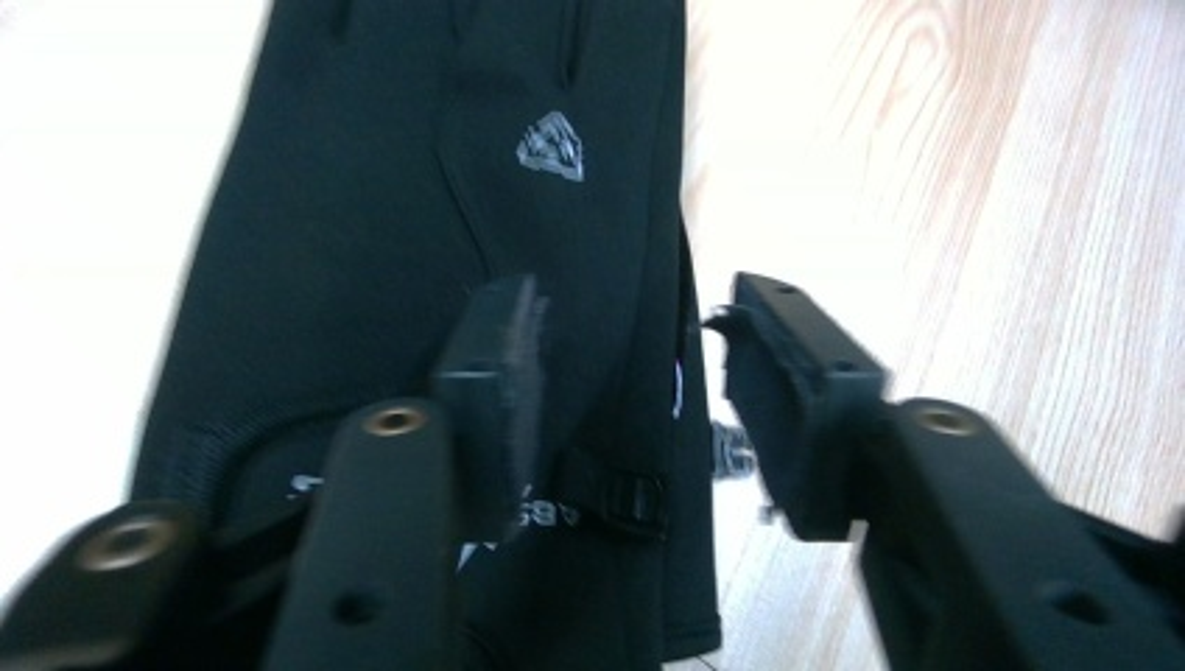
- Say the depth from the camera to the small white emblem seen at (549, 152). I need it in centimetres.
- 15.2 centimetres or so.
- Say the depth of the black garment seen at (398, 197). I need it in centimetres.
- 14.6 centimetres or so.
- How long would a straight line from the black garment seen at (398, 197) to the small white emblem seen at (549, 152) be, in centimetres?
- roughly 3.9 centimetres
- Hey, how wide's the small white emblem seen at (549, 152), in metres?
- About 0.015 metres across.
